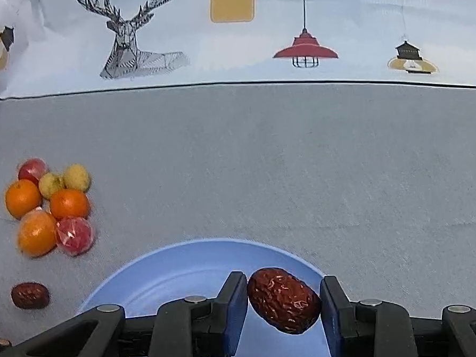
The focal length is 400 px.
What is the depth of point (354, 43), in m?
0.494
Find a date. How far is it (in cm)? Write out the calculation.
Position in the image: (284, 300)
Endpoints: (267, 324), (297, 277)
Span in pixels = sqrt((297 - 267)**2 + (324 - 277)**2) = 56 px
Physical span ~ 2.0 cm
Distance from the camera = focal length * physical span / span in pixels = 400 * 2.0 / 56 = 14.3 cm
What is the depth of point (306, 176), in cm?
35.0
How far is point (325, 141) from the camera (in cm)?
37.9
